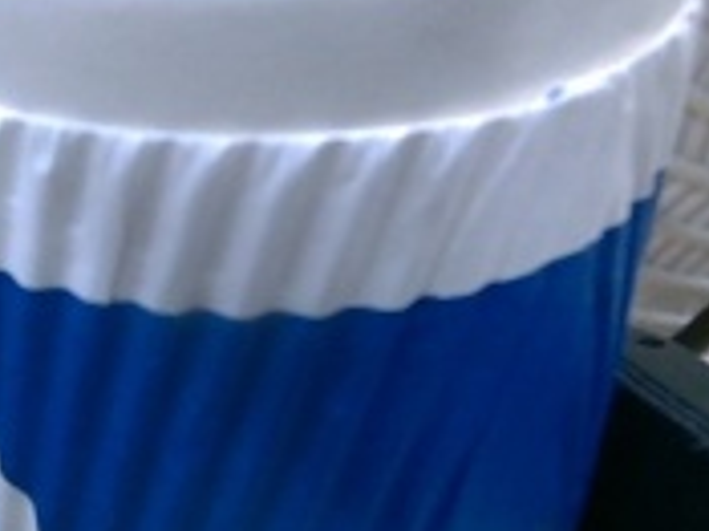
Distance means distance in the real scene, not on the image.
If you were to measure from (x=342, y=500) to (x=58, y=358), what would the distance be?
19mm

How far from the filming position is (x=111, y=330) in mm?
48

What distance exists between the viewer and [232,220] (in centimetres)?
4.4

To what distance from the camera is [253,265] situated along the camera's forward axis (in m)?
0.05

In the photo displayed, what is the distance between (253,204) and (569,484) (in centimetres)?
3.7

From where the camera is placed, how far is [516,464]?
0.195 feet

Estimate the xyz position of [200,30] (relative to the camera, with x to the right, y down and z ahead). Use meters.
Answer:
(-0.007, -0.011, 0.040)

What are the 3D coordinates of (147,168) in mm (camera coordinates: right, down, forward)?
(-10, -5, 43)

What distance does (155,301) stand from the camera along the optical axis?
0.05m

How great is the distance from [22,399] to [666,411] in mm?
48

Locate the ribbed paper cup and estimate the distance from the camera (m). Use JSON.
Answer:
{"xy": [257, 439], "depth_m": 0.051}

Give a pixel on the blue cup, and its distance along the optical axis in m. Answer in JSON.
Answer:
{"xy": [257, 500], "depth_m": 0.053}

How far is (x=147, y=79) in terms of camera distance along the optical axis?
0.134 ft

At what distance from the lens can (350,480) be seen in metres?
0.05

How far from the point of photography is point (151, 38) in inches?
1.56
